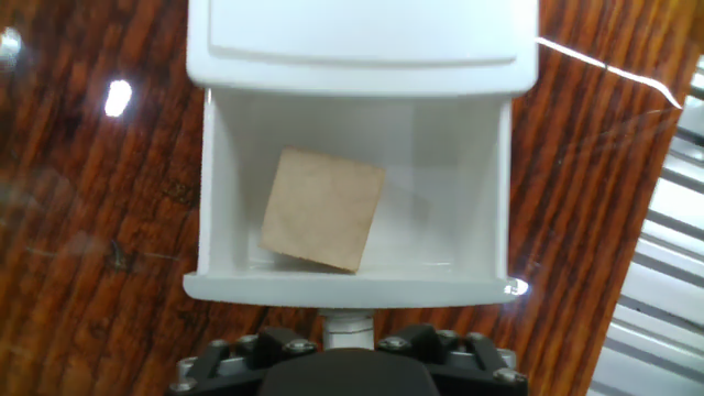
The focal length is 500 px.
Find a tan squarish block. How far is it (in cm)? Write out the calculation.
Pixel: (326, 191)
Endpoints: (308, 259), (334, 156)
Size in the image = √((334 - 308)² + (259 - 156)²) = 106 px
Real size ≈ 5.6 cm
Distance = focal length · real size / size in the image = 500 · 5.6 / 106 = 26.4 cm
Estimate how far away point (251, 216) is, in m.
0.314
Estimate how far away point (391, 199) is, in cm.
32.6
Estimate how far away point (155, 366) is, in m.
0.421
